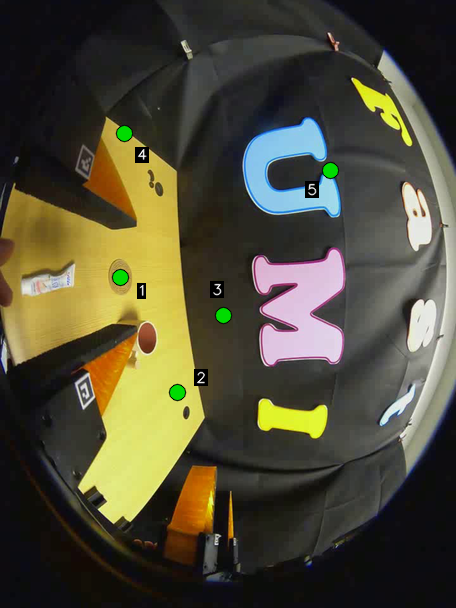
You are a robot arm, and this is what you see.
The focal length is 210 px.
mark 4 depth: 37.5 cm
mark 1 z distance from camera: 45.1 cm
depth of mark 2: 67.2 cm
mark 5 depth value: 43.3 cm
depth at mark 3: 69.7 cm
